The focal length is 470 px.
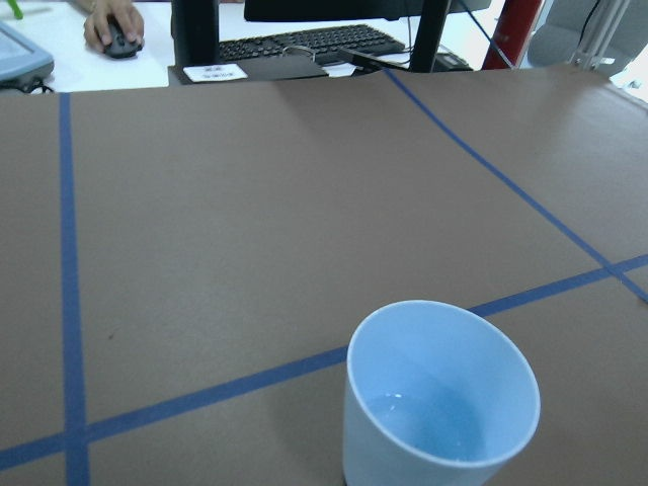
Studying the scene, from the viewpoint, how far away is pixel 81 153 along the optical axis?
0.420 metres

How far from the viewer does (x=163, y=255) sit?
0.336 meters

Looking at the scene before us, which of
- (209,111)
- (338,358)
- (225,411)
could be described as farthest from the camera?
(209,111)

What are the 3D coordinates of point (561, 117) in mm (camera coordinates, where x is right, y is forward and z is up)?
(320, 629, 166)

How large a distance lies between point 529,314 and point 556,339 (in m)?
0.025

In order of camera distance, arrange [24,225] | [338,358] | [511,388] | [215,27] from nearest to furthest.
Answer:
[511,388], [338,358], [24,225], [215,27]

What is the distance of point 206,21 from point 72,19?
42.5 centimetres

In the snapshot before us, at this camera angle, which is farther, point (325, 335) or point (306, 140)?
point (306, 140)

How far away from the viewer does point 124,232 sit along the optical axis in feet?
1.147

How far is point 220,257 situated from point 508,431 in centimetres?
22.3

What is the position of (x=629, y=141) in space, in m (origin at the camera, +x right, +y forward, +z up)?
(0.393, 0.600, 0.129)

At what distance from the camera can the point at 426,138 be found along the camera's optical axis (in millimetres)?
531

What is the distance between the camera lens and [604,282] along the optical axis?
378mm

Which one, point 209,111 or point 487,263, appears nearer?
point 487,263

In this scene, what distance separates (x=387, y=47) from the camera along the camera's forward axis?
993mm

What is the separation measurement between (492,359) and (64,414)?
0.707ft

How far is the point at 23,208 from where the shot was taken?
0.356m

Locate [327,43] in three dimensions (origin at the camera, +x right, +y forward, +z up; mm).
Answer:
(7, 963, 409)

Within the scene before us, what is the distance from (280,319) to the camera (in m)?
0.305

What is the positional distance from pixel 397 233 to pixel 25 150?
13.18 inches

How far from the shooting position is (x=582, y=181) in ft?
1.647

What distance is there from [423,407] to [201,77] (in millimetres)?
553

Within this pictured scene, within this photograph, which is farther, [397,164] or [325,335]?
[397,164]
